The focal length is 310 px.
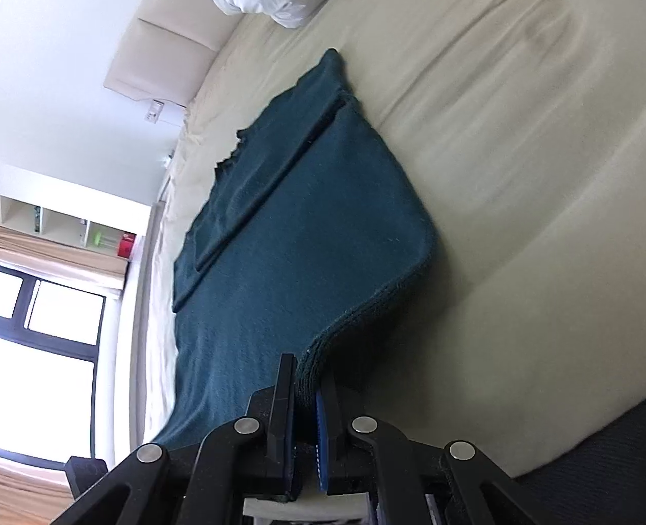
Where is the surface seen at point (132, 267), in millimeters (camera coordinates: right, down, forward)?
(-1558, 20, 2251)

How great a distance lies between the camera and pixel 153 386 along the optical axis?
727 millimetres

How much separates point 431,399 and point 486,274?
74 millimetres

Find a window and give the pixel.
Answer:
(17,353)

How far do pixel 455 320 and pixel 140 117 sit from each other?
2709mm

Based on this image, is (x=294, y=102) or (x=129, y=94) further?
(x=129, y=94)

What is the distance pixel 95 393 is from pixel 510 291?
9.696 ft

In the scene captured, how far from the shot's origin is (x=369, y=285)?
21.4cm

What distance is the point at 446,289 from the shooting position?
17.0 centimetres

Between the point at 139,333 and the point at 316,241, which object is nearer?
the point at 316,241

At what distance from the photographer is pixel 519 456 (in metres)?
0.105

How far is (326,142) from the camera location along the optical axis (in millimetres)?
310

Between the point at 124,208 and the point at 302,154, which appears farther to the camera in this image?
the point at 124,208

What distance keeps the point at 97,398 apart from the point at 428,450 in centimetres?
285.7

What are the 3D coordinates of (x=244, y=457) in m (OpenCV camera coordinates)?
(-0.019, 0.049, 0.066)

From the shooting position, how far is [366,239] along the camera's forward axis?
0.756 feet

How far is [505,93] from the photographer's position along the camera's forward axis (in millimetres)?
164

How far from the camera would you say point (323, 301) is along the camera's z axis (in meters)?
0.248
